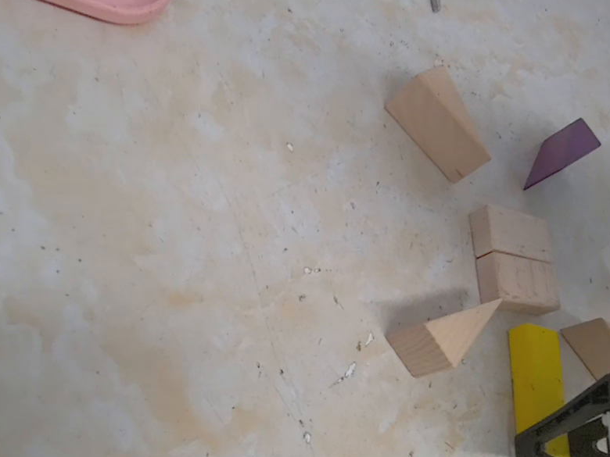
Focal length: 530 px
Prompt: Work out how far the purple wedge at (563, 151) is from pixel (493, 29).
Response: I'd say 10.6 centimeters.

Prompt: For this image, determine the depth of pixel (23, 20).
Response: Roughly 22.7 centimeters from the viewpoint.

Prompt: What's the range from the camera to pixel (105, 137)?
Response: Close to 22.9 centimeters.

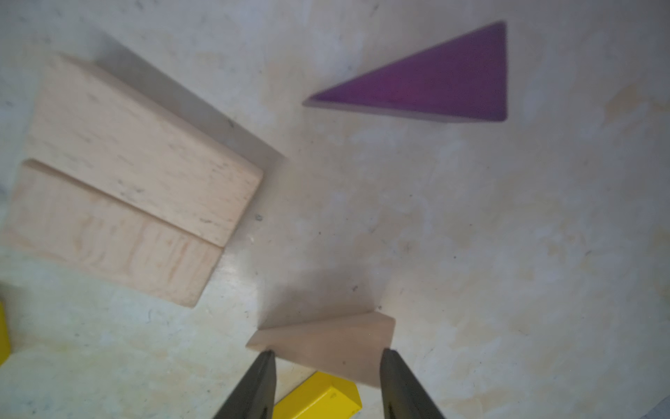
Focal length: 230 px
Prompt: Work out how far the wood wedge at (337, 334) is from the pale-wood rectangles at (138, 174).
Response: I'd say 10.1 centimeters.

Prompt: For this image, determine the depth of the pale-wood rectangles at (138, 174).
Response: Roughly 7.3 centimeters from the viewpoint.

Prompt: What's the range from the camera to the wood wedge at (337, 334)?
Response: Close to 11.5 centimeters.

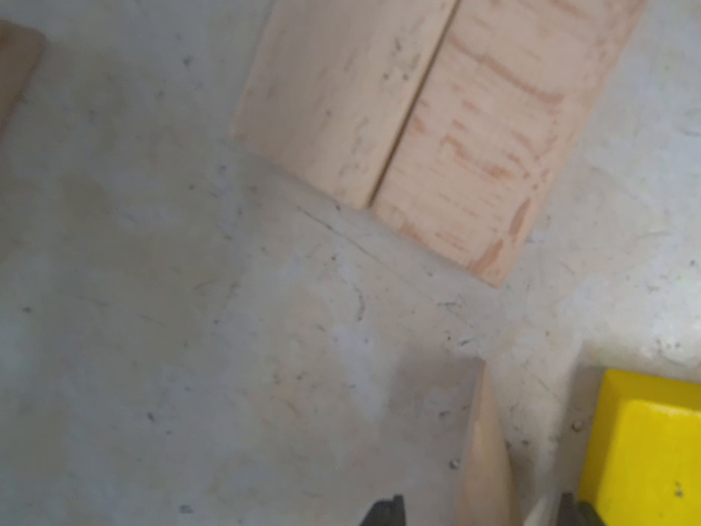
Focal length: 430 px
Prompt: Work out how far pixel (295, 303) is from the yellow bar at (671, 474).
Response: I'd say 8.5 centimeters.

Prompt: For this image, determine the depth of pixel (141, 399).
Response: Roughly 12.2 centimeters from the viewpoint.

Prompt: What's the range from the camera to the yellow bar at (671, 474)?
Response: Close to 7.1 centimeters.

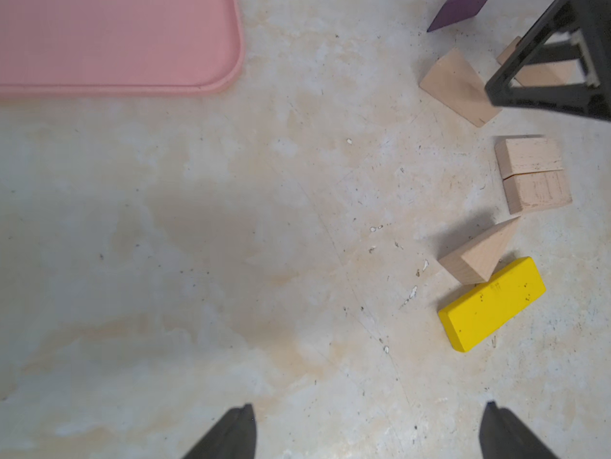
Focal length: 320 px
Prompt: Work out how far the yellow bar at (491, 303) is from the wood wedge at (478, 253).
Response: I'd say 4.1 centimeters.

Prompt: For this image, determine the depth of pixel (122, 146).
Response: Roughly 20.9 centimeters from the viewpoint.

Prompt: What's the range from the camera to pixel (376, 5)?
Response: Close to 26.1 centimeters.

